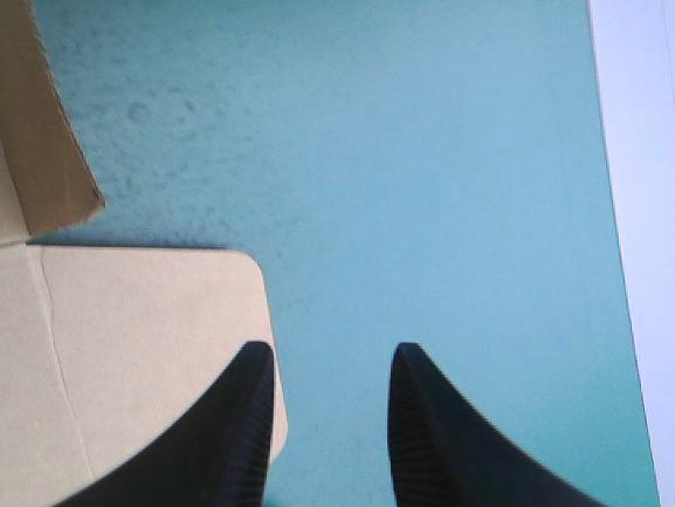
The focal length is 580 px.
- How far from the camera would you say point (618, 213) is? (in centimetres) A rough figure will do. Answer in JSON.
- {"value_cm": 49}
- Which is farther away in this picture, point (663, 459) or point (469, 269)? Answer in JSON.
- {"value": "point (663, 459)"}
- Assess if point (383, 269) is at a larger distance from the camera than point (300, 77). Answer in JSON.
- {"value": true}
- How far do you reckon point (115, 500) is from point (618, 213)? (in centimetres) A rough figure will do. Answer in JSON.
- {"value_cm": 50}
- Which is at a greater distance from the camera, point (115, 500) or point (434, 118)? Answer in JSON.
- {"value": "point (434, 118)"}
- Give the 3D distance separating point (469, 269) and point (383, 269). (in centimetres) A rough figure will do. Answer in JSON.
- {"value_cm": 8}
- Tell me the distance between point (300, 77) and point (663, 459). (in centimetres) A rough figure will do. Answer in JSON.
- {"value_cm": 54}
